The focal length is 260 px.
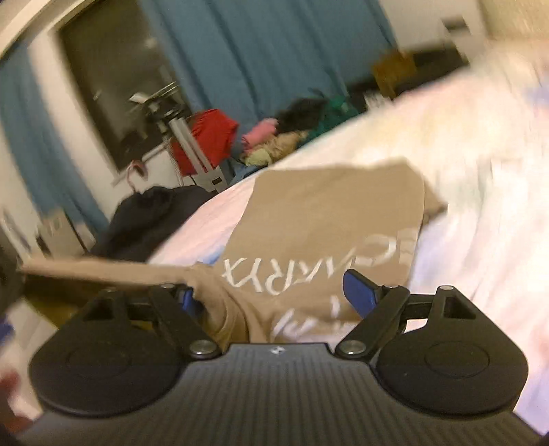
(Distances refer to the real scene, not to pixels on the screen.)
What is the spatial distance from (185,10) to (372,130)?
1.411 meters

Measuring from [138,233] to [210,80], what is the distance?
1.186 m

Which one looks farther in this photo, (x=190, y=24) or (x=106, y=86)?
(x=106, y=86)

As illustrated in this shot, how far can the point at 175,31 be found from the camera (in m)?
1.143

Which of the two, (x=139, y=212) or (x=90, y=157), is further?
(x=90, y=157)

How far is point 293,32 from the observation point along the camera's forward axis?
1.308 meters

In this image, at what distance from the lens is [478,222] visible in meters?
0.258

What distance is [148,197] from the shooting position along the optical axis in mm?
573

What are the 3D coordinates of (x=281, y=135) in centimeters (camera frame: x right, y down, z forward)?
(3.6, -48.2, 136.0)

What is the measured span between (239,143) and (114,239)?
3.471 ft

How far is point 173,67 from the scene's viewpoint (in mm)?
1248

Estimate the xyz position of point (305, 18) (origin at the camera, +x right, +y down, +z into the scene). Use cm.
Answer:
(19.6, -133.9, 127.0)

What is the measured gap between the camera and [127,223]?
512 mm

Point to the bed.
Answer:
[481, 192]

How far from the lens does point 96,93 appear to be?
4.387 feet

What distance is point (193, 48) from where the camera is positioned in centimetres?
122.2

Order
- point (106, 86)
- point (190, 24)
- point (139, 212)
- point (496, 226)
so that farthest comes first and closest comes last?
point (106, 86) > point (190, 24) > point (139, 212) > point (496, 226)

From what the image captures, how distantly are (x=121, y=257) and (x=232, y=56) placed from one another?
1.349 meters

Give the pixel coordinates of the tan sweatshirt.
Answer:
(330, 220)
